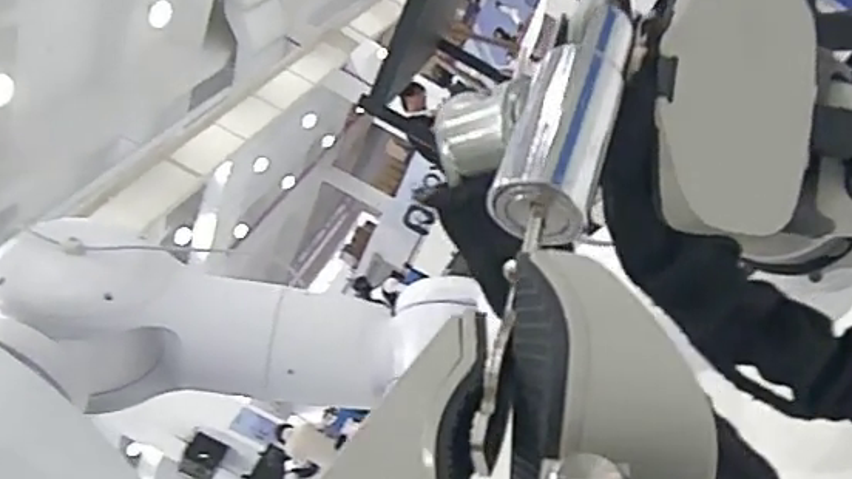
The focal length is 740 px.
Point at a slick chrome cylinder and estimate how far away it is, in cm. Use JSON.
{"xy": [547, 181], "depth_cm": 12.3}
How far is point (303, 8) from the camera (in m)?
6.272
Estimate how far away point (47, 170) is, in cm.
468.2
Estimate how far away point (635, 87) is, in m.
0.151
